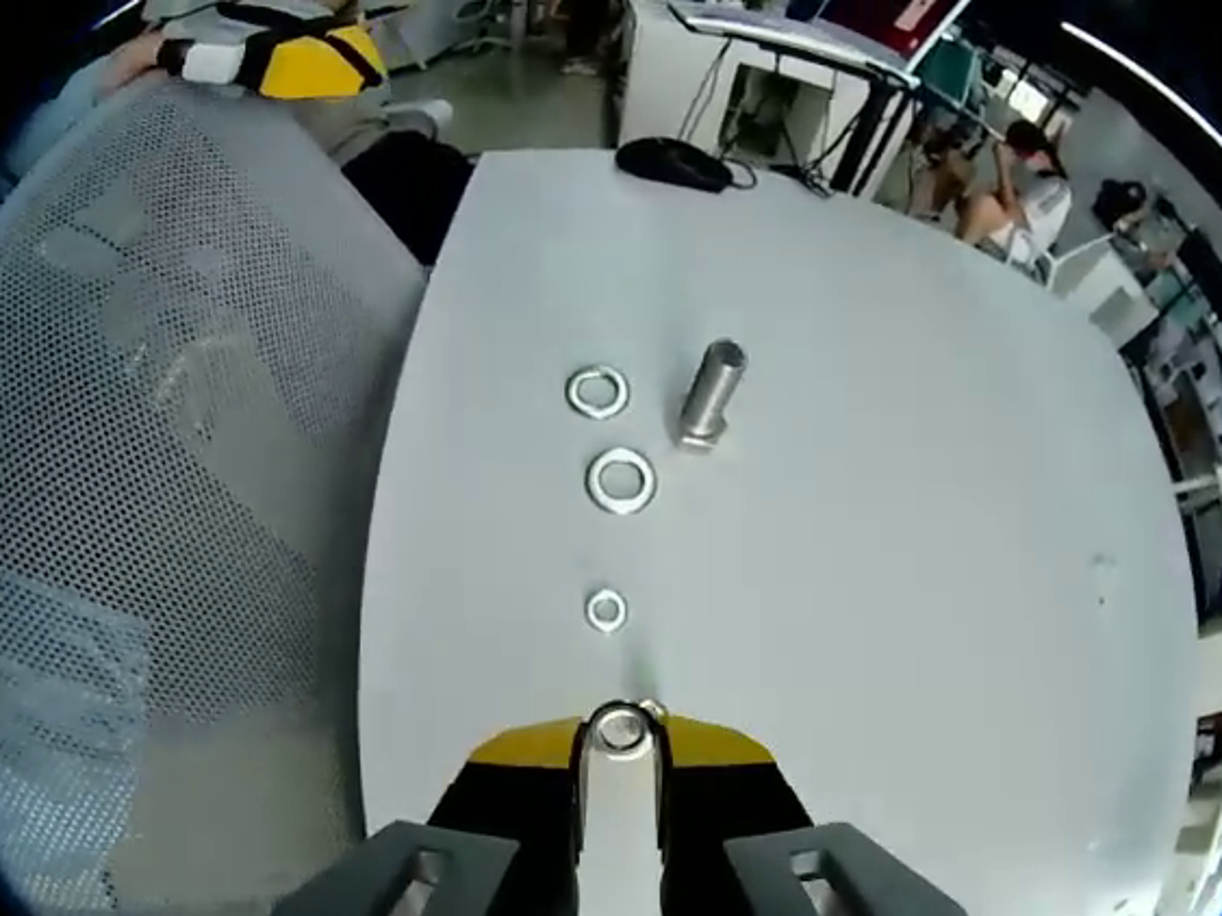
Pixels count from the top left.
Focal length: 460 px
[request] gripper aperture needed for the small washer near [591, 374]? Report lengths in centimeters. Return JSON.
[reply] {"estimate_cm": 3.4}
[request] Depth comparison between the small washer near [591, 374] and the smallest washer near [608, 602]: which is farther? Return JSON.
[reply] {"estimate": "small washer"}
